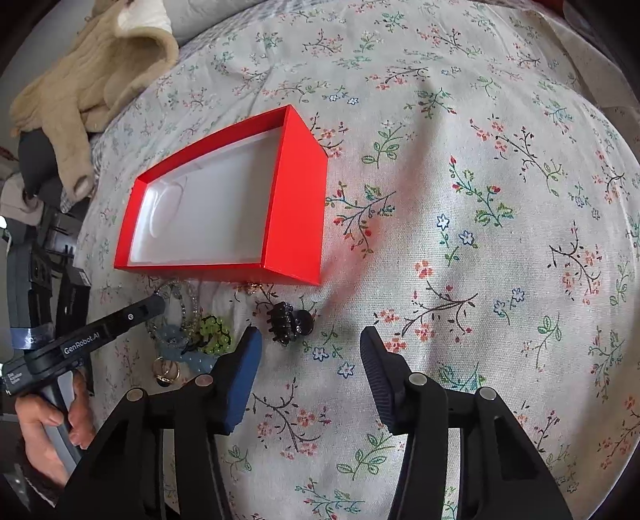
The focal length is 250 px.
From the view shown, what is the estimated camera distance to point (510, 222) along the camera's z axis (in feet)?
0.37

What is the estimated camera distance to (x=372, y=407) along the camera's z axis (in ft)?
0.40

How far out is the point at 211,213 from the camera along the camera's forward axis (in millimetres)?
153

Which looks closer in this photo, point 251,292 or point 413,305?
point 413,305

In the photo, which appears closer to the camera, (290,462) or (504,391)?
(504,391)

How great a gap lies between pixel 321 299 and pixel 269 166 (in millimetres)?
84

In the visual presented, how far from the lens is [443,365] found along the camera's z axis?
0.12 m

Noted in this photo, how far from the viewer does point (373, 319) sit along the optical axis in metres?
0.13

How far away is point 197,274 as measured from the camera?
0.479ft

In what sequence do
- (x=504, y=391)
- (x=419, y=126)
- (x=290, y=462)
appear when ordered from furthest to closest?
(x=419, y=126) > (x=290, y=462) > (x=504, y=391)

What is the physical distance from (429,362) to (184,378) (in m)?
0.20

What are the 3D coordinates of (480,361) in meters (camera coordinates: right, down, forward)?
(0.093, 0.051, 0.107)

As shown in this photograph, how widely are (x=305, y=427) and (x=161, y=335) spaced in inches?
6.49

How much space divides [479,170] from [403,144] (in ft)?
0.18

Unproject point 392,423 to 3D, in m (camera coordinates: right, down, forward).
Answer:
(0.026, 0.050, 0.066)

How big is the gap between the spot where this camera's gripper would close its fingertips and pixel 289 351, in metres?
0.03

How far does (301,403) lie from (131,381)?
0.722 ft

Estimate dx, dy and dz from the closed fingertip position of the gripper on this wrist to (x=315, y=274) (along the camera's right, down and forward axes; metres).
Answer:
(0.000, -0.034, 0.016)

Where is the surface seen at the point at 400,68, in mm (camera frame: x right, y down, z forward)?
(82, -189, 161)

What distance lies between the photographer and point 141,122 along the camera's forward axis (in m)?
0.36

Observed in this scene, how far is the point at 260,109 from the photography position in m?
0.21

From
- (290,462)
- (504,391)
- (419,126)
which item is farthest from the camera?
(419,126)

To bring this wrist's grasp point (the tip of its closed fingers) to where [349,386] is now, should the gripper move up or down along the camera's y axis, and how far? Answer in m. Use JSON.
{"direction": "down", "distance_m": 0.030}

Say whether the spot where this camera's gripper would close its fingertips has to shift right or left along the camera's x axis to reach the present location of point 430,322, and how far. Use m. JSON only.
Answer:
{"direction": "right", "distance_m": 0.065}

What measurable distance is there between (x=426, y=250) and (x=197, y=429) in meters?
0.14

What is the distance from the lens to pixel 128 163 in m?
0.34

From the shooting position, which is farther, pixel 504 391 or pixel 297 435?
pixel 297 435
